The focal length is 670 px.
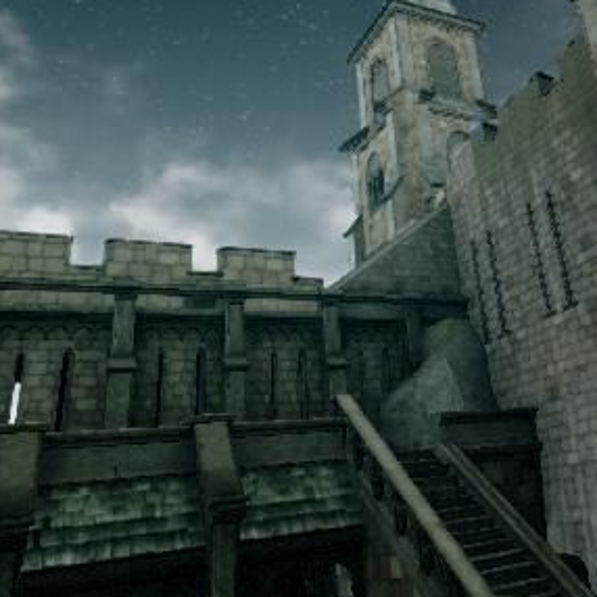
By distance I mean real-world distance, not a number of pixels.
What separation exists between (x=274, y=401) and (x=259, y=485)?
15.6ft

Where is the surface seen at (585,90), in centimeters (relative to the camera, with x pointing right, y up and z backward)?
(802, 578, -1703)

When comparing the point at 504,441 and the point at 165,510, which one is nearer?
the point at 165,510

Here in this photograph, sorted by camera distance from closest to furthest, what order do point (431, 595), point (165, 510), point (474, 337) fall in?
point (431, 595)
point (165, 510)
point (474, 337)

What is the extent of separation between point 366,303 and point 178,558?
31.8 ft

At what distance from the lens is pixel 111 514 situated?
14.2 metres

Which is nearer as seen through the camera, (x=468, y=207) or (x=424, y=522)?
(x=424, y=522)

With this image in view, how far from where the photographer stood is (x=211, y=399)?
19.3m

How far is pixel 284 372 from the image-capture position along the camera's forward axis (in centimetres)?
2016

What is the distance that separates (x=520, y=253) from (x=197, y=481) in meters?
11.0

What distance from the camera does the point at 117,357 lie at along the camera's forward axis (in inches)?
729

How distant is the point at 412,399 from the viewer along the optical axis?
66.8ft

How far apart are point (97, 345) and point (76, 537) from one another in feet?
19.8

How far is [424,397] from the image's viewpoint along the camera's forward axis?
2016cm

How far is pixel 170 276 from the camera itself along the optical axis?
19.6 m

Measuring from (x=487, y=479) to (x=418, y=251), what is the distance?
8.89 metres

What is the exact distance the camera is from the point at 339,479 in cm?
1594

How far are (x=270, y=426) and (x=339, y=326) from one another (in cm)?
533

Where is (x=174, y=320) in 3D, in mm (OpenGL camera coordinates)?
(-3186, -424, -19512)

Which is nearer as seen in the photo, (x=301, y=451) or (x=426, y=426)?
(x=301, y=451)

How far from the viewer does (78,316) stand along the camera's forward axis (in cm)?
1869

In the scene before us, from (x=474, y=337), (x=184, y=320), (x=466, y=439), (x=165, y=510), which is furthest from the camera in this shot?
(x=474, y=337)

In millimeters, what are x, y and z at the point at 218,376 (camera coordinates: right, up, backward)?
(-1991, -1946, -19538)
